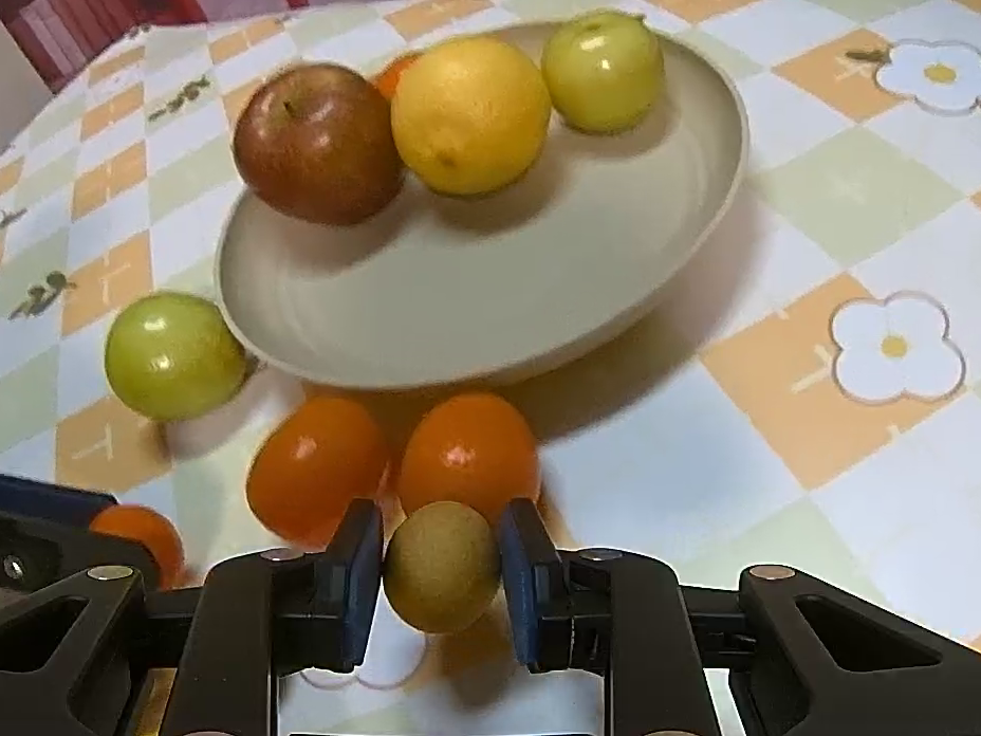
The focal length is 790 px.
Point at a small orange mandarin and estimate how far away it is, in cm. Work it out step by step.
Position in the image: (468, 453)
Edges: (405, 448), (538, 463)
Size in the image = √((538 − 405)² + (463 − 448)²) = 134 px
True size ≈ 3.3 cm
Distance = focal length × true size / size in the image = 790 × 3.3 / 134 = 19.5 cm
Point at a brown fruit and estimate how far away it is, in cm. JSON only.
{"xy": [310, 142], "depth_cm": 27.4}
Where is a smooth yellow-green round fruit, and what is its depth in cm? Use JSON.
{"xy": [604, 66], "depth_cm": 26.7}
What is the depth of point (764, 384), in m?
0.204
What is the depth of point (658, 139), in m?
0.277
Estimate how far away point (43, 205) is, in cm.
46.1
